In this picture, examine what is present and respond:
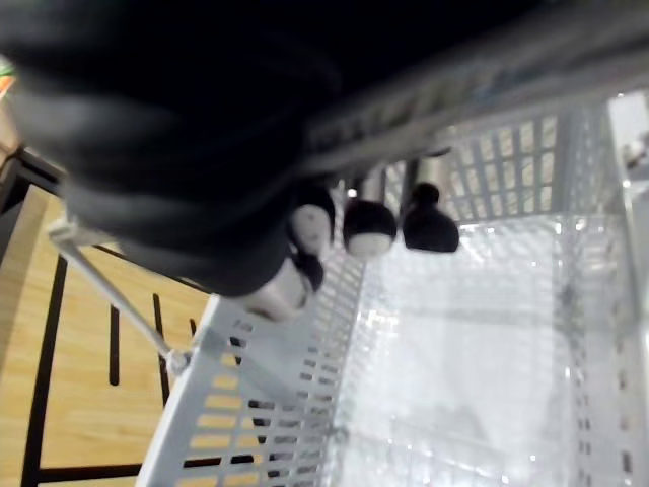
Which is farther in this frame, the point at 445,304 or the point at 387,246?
the point at 445,304

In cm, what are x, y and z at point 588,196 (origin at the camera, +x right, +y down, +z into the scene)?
(15.7, -3.4, 17.5)

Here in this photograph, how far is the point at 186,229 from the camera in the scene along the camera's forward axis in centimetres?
5.8

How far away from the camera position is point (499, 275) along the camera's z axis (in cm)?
29.3

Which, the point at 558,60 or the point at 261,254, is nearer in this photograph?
the point at 558,60

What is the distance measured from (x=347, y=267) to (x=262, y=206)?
0.283 meters

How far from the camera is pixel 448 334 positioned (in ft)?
0.974

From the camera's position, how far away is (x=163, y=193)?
5.4cm

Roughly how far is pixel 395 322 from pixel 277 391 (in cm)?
14.5

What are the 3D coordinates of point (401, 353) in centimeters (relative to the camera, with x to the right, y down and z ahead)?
(8.6, 9.9, 31.1)

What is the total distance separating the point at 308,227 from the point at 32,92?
0.069 metres

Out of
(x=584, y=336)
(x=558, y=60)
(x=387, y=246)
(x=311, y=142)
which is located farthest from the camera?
(x=584, y=336)

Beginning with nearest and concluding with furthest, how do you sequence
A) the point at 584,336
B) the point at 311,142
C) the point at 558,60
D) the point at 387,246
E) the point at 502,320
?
the point at 558,60 → the point at 311,142 → the point at 387,246 → the point at 584,336 → the point at 502,320

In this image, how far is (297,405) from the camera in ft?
0.881

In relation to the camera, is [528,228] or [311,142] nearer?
[311,142]

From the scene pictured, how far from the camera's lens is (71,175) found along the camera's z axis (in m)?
0.053

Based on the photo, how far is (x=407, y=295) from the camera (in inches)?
13.04

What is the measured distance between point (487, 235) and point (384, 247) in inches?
10.07

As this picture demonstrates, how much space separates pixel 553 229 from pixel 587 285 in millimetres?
115

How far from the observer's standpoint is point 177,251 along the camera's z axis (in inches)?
2.52

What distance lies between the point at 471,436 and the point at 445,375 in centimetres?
5.0

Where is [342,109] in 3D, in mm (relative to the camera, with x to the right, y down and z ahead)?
(5, -30, 62)

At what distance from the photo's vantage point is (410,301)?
327 millimetres
